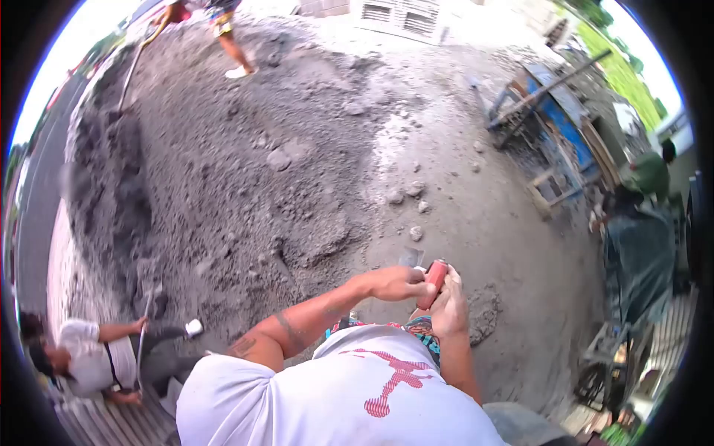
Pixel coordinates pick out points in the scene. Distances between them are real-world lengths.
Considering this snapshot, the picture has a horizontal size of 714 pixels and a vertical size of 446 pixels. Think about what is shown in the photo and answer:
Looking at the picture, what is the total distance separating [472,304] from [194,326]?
220.6 centimetres

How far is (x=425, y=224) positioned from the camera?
1.688 m

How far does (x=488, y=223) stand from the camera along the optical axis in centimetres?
166.3

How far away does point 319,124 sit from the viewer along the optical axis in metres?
1.562

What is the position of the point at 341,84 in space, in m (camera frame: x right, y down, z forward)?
(-0.119, -1.337, 1.789)

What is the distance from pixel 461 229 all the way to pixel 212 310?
2.019 m

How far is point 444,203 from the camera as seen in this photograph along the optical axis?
1.711 metres

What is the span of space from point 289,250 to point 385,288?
1.167 m

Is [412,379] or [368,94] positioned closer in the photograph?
[412,379]

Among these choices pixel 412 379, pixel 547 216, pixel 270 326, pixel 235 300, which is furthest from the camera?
pixel 547 216

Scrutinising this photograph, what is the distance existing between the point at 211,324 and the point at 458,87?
10.666 ft

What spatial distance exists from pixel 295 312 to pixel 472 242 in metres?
1.629

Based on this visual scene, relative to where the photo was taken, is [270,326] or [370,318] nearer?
[270,326]

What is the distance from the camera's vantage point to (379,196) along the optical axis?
1.679 m

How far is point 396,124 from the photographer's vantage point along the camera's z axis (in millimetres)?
1892

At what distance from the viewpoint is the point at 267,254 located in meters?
1.376

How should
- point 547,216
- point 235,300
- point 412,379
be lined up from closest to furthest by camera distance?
point 412,379
point 235,300
point 547,216

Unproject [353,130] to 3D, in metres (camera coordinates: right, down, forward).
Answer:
(-0.004, -0.807, 1.730)

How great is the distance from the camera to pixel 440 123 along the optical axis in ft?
6.140

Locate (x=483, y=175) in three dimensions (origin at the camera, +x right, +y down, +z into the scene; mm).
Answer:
(1148, -496, 1768)

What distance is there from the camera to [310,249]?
1.469 metres

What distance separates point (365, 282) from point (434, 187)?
1474mm
